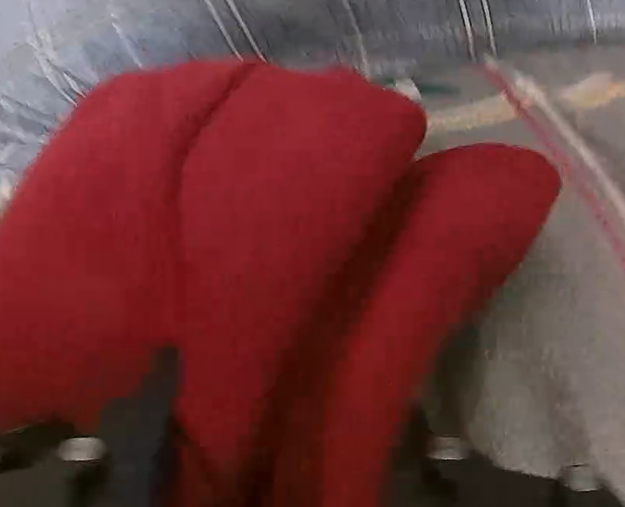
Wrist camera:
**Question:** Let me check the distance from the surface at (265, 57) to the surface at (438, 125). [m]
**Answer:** 0.139

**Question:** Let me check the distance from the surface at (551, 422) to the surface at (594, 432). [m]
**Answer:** 0.014

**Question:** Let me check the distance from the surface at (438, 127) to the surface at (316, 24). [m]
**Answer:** 0.114

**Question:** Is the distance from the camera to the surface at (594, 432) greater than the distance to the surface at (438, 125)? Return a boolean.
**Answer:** False

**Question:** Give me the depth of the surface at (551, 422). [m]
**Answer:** 0.121

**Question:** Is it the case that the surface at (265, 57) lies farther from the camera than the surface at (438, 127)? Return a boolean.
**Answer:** True

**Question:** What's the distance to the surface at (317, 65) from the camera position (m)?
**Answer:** 0.301

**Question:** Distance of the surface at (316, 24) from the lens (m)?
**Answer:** 0.279

